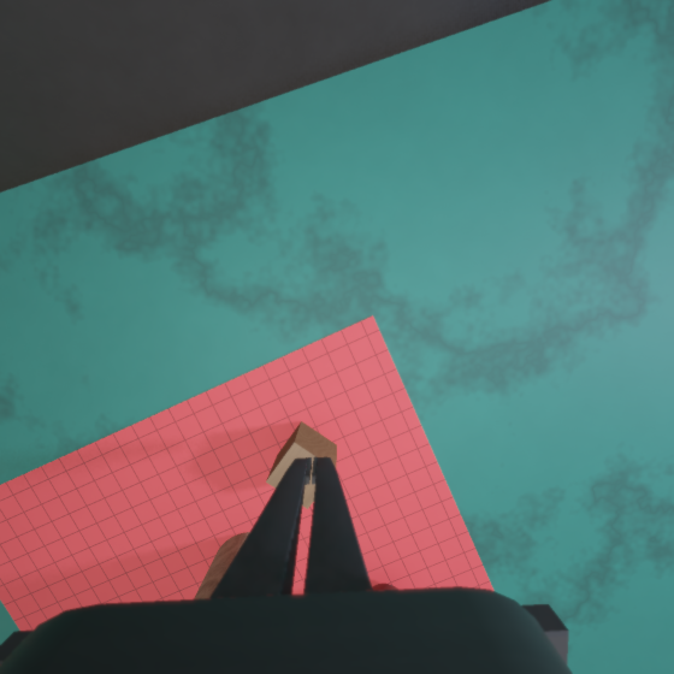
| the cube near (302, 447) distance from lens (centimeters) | 15 |
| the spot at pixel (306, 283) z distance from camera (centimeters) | 18 |
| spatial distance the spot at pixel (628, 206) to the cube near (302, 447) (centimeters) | 26 |
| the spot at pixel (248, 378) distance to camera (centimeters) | 18 |
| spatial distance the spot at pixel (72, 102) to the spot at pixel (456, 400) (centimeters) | 56 |
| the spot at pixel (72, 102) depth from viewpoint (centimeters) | 33 |
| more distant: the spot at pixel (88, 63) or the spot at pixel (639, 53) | spot at pixel (88, 63) |
